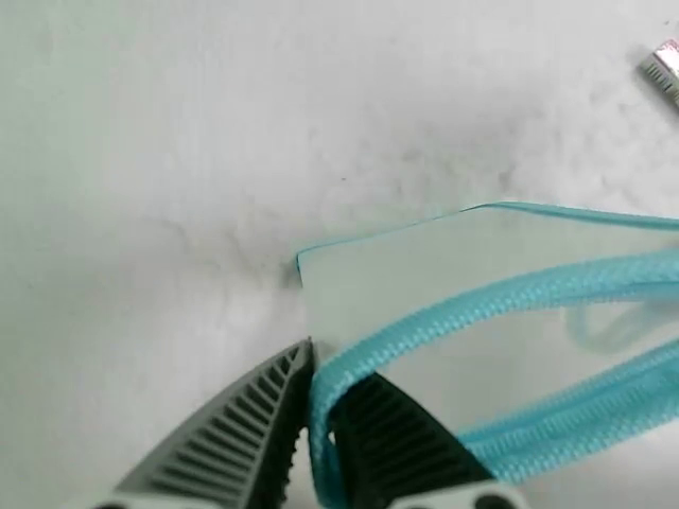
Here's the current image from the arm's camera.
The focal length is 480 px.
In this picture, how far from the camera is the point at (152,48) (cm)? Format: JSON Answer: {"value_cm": 33.9}
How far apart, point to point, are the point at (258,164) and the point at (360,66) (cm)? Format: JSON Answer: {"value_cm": 9.7}
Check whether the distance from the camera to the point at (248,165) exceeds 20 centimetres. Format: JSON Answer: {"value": true}
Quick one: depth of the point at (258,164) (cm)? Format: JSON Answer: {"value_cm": 31.9}
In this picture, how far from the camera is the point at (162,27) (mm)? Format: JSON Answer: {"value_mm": 341}
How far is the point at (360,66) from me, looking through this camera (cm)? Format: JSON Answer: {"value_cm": 32.6}
